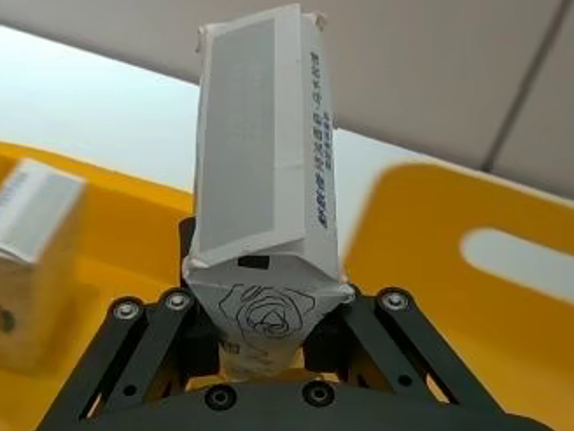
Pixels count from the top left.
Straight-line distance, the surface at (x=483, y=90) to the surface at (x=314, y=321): 402 mm.
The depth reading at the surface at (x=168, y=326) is 146 mm.
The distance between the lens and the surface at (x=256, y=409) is 119 mm.
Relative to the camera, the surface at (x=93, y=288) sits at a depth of 412 mm.
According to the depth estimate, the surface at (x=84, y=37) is 601 mm from the camera.
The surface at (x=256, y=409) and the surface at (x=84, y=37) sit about 549 mm from each other.
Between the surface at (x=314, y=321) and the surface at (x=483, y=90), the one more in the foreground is the surface at (x=314, y=321).
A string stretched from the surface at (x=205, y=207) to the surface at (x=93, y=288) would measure 296 mm.
